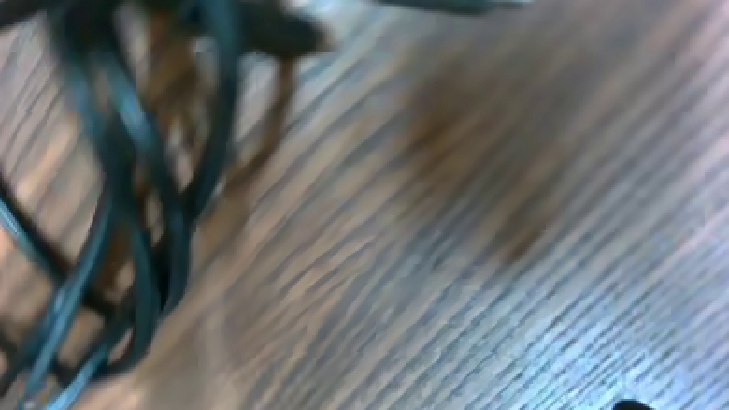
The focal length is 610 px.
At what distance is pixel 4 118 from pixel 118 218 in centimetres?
3.6

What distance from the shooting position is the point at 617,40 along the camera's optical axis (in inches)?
4.66

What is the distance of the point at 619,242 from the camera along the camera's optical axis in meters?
0.129

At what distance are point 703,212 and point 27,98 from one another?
5.71 inches

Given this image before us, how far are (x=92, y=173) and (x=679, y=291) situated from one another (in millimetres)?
129

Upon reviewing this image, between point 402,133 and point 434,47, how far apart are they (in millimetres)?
18

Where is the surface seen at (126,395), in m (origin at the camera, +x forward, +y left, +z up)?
(0.149, 0.061, -0.049)

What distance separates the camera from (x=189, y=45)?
123 millimetres

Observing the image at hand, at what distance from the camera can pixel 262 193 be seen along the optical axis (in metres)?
0.132

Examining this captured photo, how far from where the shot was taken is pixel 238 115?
12.4 centimetres

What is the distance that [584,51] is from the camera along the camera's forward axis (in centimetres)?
11.9

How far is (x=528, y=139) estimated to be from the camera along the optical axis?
12.5cm

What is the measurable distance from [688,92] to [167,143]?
0.345 feet

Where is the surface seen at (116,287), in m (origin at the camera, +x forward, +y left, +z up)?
(0.139, 0.059, -0.020)

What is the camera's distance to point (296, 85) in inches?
4.91

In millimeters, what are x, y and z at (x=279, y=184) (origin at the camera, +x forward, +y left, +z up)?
(131, 19, 4)

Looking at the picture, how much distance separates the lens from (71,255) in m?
0.140

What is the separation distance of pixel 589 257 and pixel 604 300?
0.034 ft
